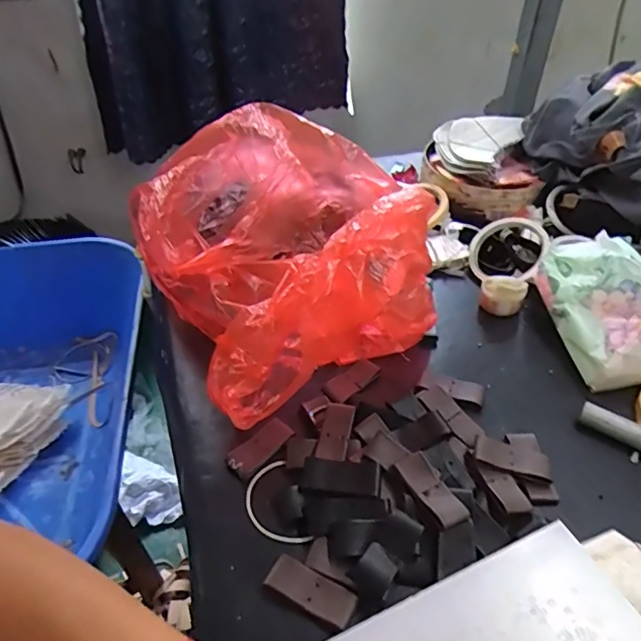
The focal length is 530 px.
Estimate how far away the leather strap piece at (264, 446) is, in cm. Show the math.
Opposite edges: (233, 471), (285, 423)
Real span ~ 6.0 cm
Span in the image = sqrt((285 - 233)**2 + (471 - 423)**2) = 71 px
Depth = focal length * real span / span in the image = 530 * 6.0 / 71 = 44.8 cm
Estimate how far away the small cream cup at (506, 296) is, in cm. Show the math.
Opposite edges: (479, 296), (526, 296)
Real span ~ 5.3 cm
Span in the image = 526 - 479 = 47 px
Depth = focal length * real span / span in the image = 530 * 5.3 / 47 = 59.8 cm
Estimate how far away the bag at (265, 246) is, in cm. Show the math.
Opposite edges: (249, 103), (378, 358)
Real span ~ 29.8 cm
Span in the image = sqrt((378 - 249)**2 + (358 - 103)**2) = 286 px
Depth = focal length * real span / span in the image = 530 * 29.8 / 286 = 55.2 cm
